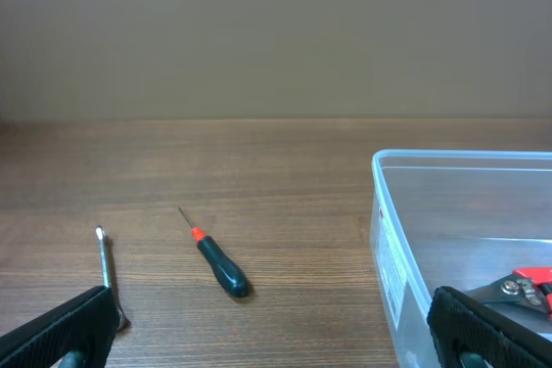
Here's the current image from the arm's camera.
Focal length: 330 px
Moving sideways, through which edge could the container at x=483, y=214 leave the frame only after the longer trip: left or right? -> Left
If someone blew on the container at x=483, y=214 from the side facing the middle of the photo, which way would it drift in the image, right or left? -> Right
